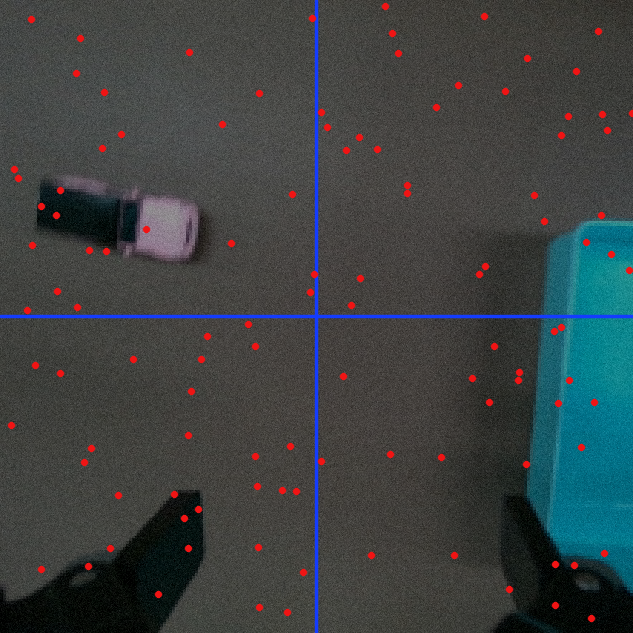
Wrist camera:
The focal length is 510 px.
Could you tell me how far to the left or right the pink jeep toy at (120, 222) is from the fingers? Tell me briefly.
21.6cm to the left, roughly.
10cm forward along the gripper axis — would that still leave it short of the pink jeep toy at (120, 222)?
yes
